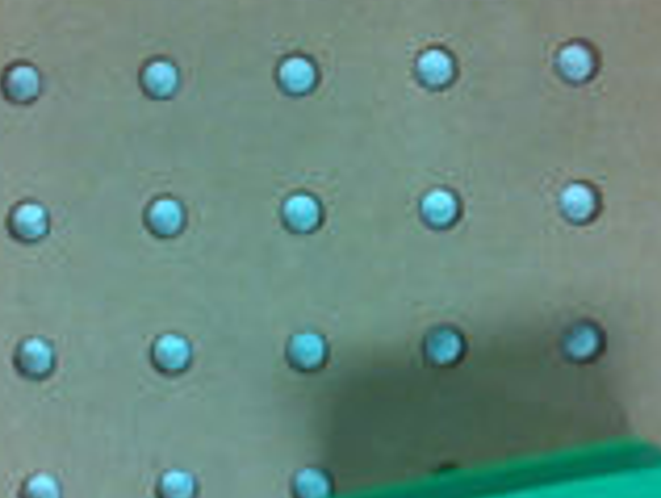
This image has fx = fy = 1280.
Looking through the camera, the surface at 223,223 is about 22.8 centimetres away.
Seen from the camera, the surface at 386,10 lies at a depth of 22.9 centimetres.
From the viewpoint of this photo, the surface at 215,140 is 22.8 centimetres away.
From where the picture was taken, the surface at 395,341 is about 22.9 centimetres away.
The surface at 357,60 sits 22.9 centimetres from the camera.
